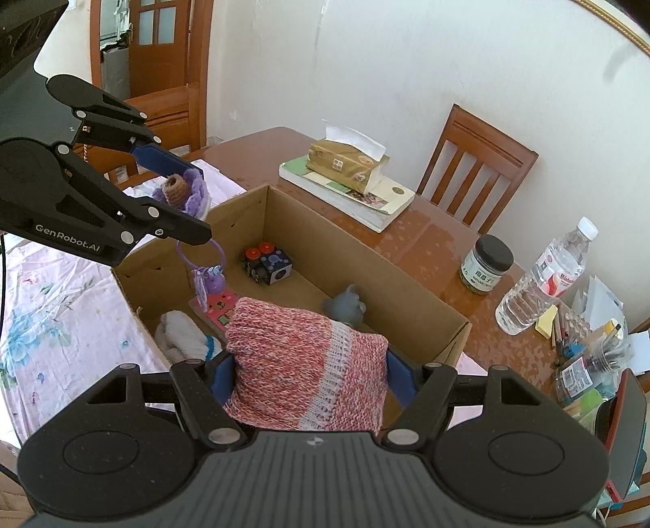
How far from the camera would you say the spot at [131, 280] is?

0.262 meters

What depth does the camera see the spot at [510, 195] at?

0.934 meters

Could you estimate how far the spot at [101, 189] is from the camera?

0.112 meters

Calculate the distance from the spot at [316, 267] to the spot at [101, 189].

0.284 meters

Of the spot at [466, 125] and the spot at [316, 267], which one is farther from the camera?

the spot at [466, 125]

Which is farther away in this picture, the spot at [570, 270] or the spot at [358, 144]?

the spot at [358, 144]

